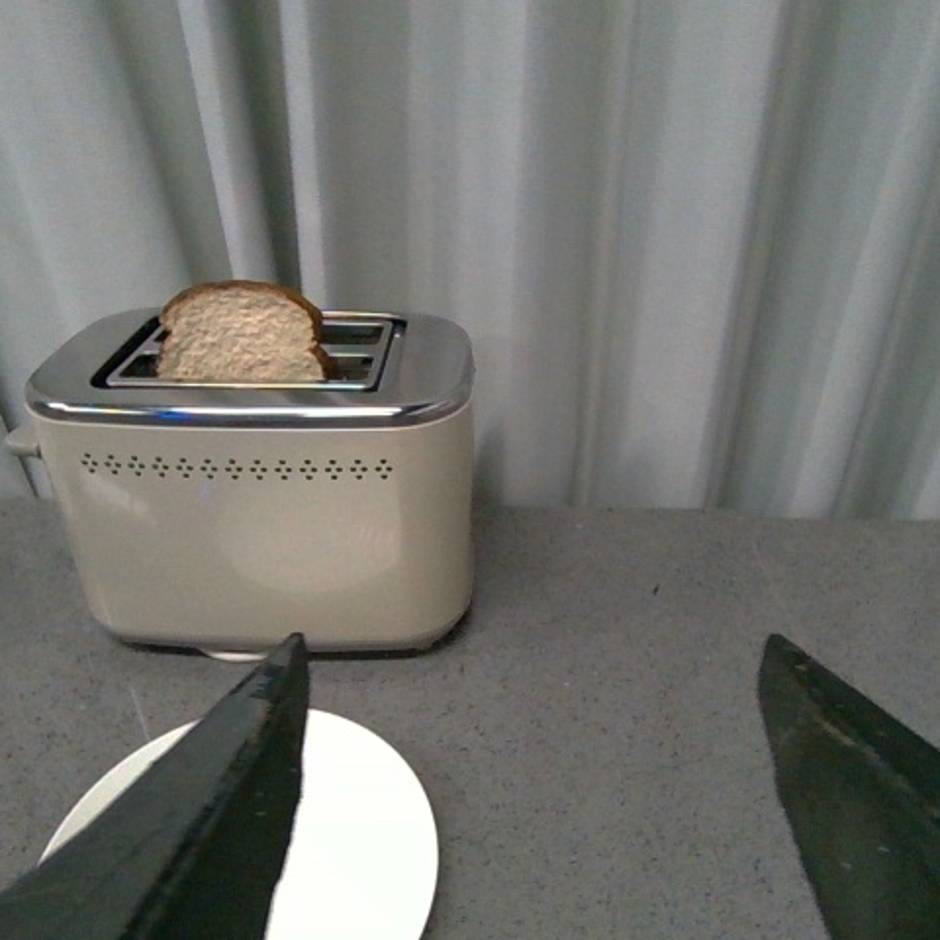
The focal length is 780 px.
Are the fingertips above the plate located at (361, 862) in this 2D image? yes
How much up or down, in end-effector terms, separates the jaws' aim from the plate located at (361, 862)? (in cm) down: 26.9 cm
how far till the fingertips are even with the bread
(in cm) around 34.8 cm
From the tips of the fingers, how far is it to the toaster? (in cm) around 35.7 cm
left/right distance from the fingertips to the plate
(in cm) left: 5.3 cm
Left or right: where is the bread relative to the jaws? left
